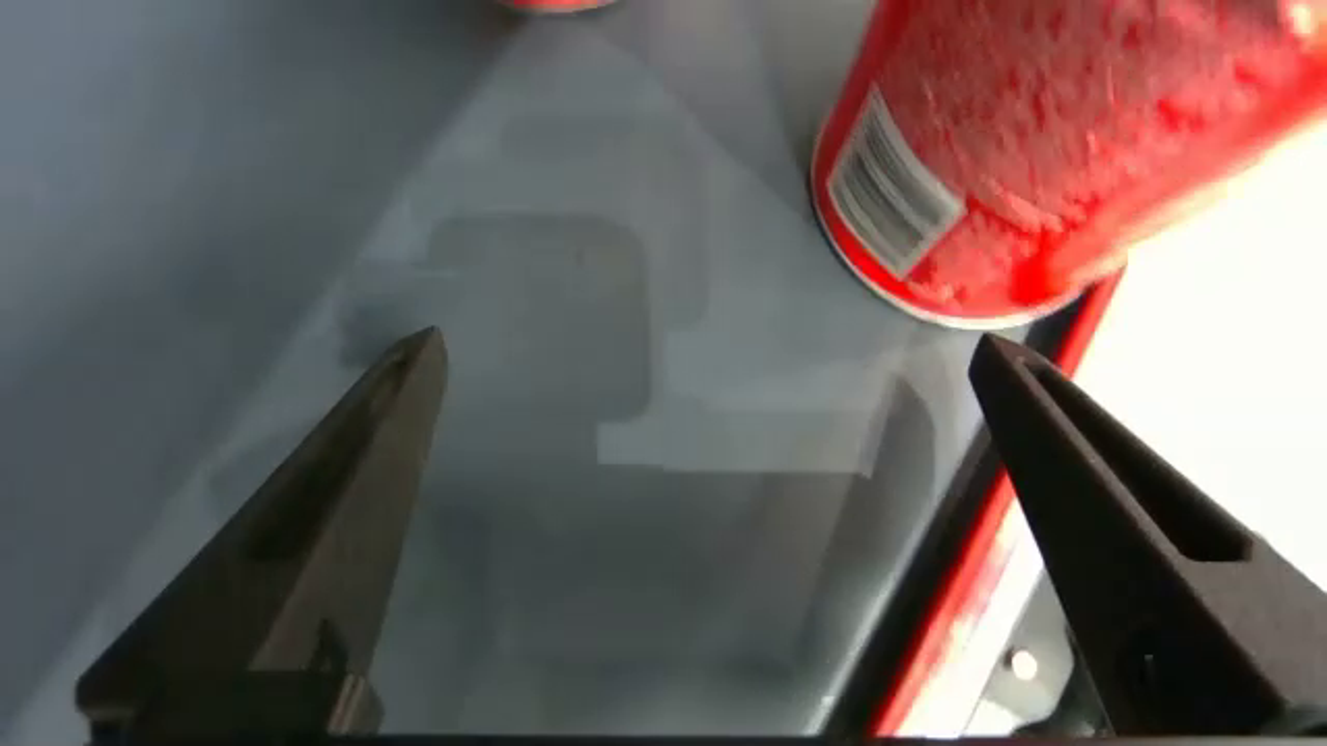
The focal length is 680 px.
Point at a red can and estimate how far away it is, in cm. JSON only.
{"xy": [1039, 117], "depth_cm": 9.0}
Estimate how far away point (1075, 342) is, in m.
0.148
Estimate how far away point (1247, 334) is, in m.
0.157
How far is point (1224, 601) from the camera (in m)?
0.073
